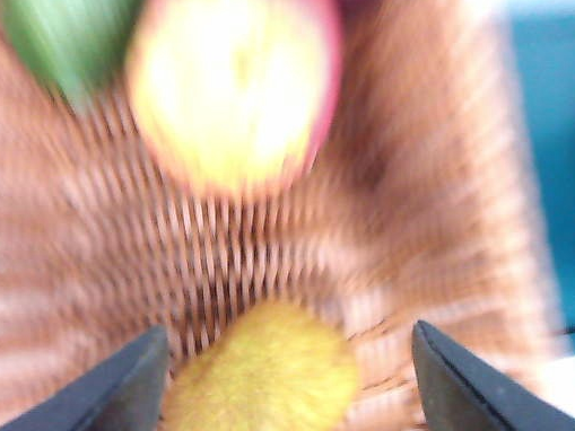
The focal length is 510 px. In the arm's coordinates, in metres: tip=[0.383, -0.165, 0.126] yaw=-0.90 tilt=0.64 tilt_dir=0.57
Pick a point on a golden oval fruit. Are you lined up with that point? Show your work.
Golden oval fruit: pixel (262, 396)
Where the gripper would land if lowered vertically: (285, 344)
Offset right in the picture ≈ -0.007 m
Offset up in the picture ≈ -0.016 m
Picture right, in the arm's axes = (cos(yaw), sin(yaw)) = (cos(-0.90), sin(-0.90)) = (0.622, -0.783)
Picture up, in the arm's axes = (-sin(yaw), cos(yaw)) = (0.783, 0.622)
Move = offset right × picture right + offset up × picture up = -0.007 × (0.622, -0.783) + (-0.016) × (0.783, 0.622) = (-0.017, -0.004) m
Target = tip + move = (0.383, -0.165) + (-0.017, -0.004) = (0.366, -0.169) m
Distance to move = √((-0.017)² + (-0.004)²) = 0.017 m
Lined up (within 0.02 m)? 0.017 < 0.02, so yes
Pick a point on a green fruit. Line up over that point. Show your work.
Green fruit: pixel (70, 6)
Where the gripper would land if lowered vertically: (285, 344)
Offset right in the picture ≈ -0.075 m
Offset up in the picture ≈ 0.113 m
Picture right, in the arm's axes = (cos(yaw), sin(yaw)) = (cos(-0.90), sin(-0.90)) = (0.622, -0.783)
Picture up, in the arm's axes = (-sin(yaw), cos(yaw)) = (0.783, 0.622)
Move = offset right × picture right + offset up × picture up = -0.075 × (0.622, -0.783) + 0.113 × (0.783, 0.622) = (0.042, 0.129) m
Target = tip + move = (0.383, -0.165) + (0.042, 0.129) = (0.425, -0.036) m
Distance to move = √(0.042² + 0.129²) = 0.136 m
Lined up before the move (within 0.02 m)? 0.136 ≥ 0.02, so no
